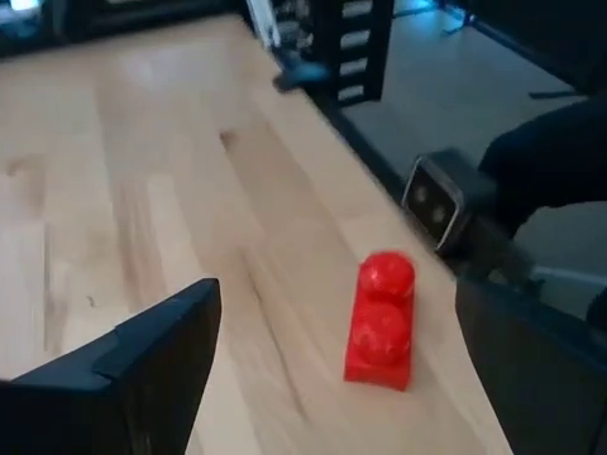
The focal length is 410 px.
Query: Estimate the camera's range to the brick. Use cm. A rough figure will do. Digits only.
Result: 18
Query: how much left or right till im lined up with the brick
Use cm. A rough figure will do. Digits only. Positive means right.
Result: +3
